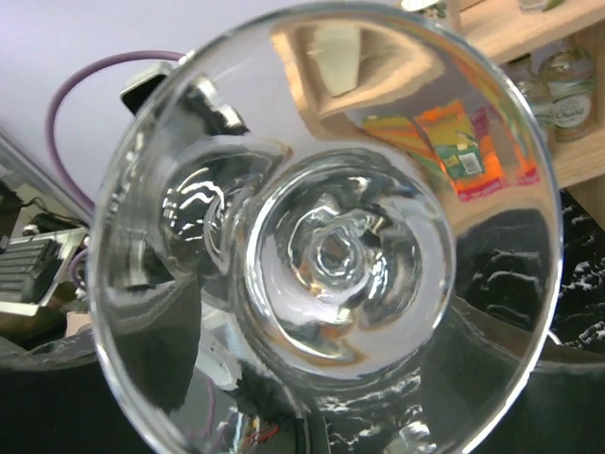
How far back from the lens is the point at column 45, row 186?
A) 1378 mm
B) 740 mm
B
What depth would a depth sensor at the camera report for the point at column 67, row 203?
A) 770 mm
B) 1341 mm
A
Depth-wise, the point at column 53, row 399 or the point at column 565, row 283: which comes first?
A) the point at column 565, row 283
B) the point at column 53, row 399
B
